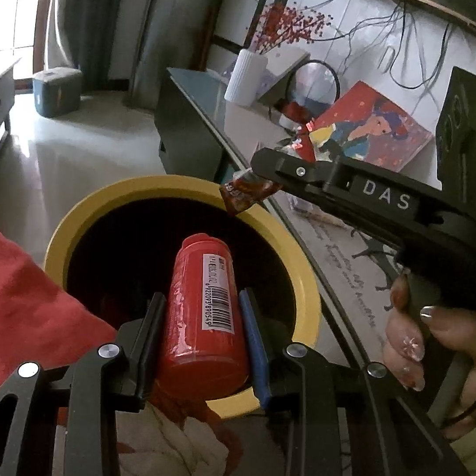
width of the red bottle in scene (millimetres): 29
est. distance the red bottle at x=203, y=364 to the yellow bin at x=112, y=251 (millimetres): 259
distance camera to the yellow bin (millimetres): 315
